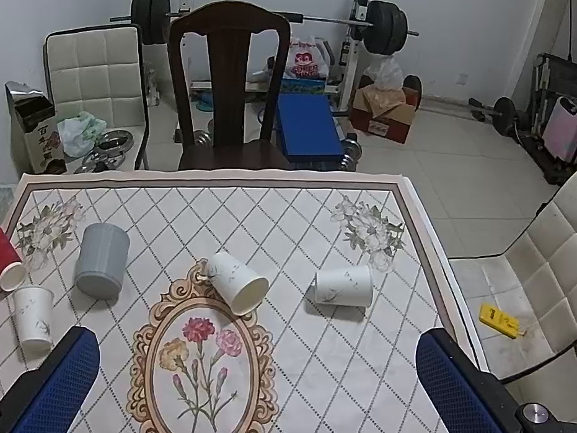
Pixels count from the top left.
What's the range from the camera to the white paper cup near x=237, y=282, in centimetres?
56.7

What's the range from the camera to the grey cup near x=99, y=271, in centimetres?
55.1

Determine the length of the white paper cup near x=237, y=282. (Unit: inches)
4.1

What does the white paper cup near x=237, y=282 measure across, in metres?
0.062

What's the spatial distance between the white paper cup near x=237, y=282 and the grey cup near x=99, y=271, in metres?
0.214

